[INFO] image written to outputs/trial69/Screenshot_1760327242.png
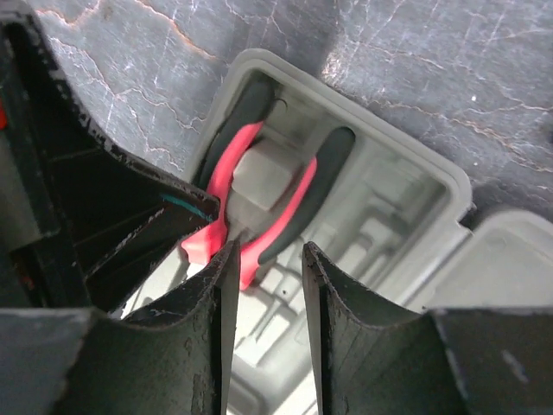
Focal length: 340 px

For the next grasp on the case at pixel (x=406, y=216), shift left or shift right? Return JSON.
{"answer": "right"}
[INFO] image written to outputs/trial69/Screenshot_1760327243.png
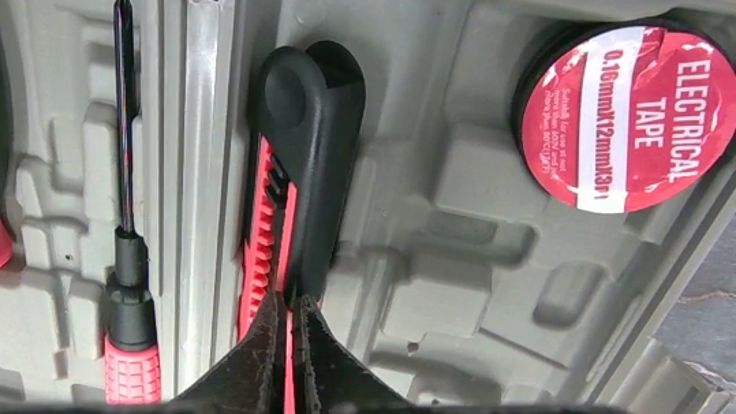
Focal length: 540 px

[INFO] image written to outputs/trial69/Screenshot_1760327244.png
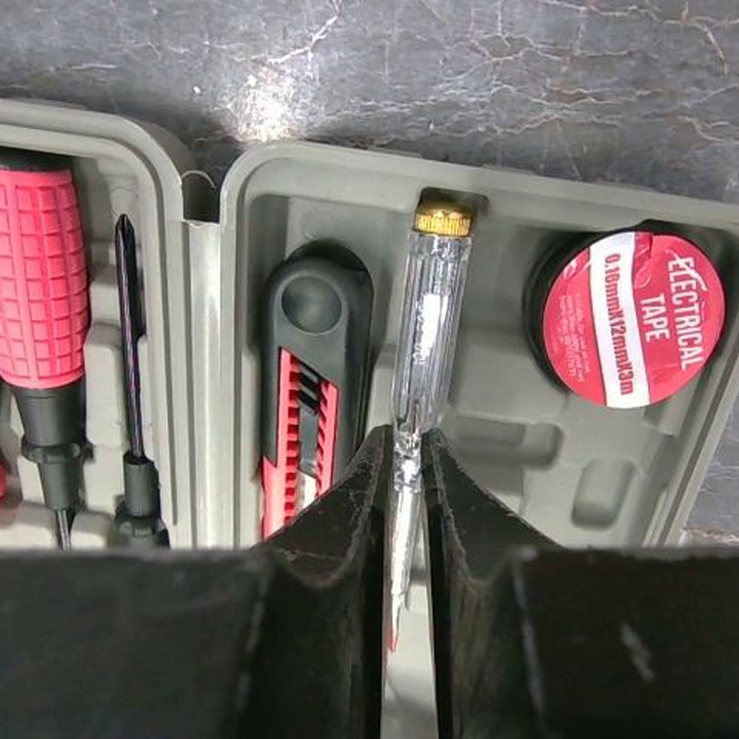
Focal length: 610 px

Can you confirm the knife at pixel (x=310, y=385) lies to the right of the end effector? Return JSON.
{"answer": false}
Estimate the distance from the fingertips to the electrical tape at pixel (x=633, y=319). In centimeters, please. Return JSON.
{"answer_cm": 6.1}
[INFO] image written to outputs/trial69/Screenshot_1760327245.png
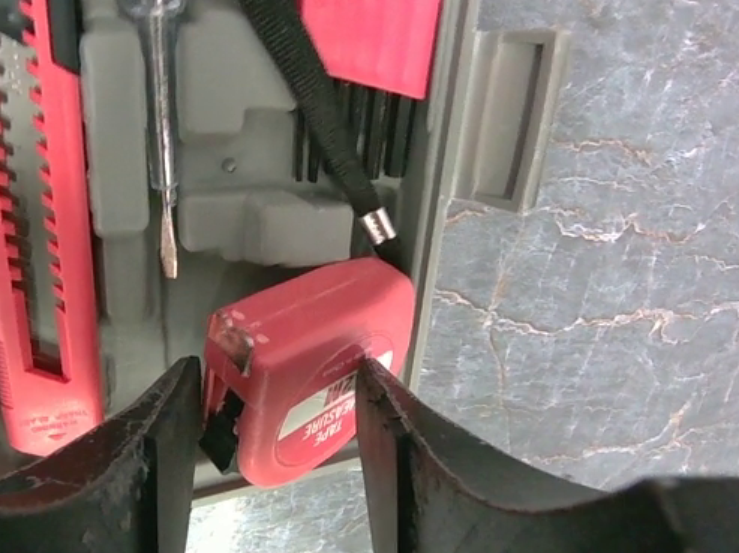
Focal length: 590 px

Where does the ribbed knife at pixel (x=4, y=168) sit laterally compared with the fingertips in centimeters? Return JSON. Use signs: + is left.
{"left_cm": 5.1}
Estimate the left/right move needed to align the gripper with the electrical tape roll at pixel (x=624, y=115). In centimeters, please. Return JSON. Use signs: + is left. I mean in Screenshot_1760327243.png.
{"left_cm": -7.5}
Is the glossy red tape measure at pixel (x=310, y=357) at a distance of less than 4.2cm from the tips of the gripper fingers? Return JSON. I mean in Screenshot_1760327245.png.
{"answer": true}
